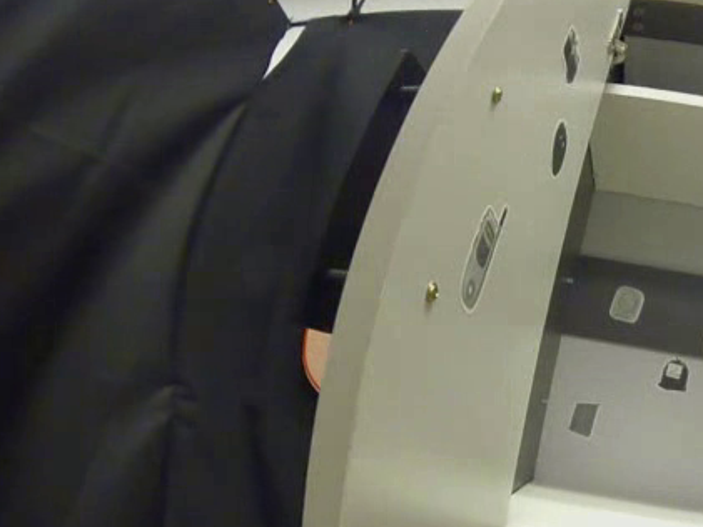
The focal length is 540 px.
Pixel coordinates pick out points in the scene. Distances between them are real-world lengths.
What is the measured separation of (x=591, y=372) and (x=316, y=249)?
0.503 meters

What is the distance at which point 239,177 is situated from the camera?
1070 mm

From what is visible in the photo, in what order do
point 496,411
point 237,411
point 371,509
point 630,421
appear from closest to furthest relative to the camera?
point 371,509
point 496,411
point 630,421
point 237,411

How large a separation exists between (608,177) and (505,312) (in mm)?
430

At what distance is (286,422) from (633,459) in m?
0.552

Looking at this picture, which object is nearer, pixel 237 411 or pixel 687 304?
pixel 687 304

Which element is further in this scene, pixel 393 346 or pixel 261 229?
pixel 261 229

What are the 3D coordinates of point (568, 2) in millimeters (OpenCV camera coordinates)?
(109, -195, 288)

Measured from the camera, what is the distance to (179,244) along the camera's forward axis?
3.561 ft

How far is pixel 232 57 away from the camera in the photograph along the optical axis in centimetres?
113.3

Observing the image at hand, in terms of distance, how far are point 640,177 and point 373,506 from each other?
0.578 meters

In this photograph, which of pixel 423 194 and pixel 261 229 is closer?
pixel 423 194

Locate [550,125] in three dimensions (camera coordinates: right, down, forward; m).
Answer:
(0.112, -0.100, 0.306)

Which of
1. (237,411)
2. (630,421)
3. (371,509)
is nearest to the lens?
(371,509)

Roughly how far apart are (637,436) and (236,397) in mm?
675

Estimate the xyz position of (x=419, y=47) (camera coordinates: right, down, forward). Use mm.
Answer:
(83, -478, 983)

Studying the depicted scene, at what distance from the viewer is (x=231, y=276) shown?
0.998 m

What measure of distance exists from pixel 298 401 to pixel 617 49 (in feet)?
2.334

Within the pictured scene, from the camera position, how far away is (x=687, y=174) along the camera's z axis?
525 mm

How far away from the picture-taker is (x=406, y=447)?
0.627ft

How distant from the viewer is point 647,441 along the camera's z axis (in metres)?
0.529

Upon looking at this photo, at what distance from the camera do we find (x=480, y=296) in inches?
9.68

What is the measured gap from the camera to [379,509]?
17.2 cm
